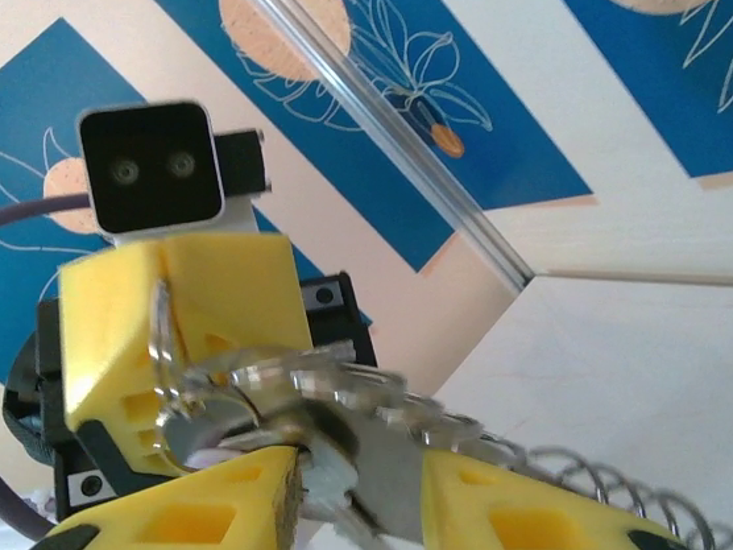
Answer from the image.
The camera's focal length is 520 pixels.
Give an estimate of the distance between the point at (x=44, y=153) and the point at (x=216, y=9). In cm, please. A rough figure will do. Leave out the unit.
32

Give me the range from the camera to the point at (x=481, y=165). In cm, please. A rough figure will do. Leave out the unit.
74

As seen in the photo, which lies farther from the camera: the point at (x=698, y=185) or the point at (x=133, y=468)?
point at (x=698, y=185)

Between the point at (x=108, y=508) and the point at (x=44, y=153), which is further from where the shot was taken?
point at (x=44, y=153)

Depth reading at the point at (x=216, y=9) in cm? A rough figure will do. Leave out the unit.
75

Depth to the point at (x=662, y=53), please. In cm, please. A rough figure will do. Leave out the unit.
41

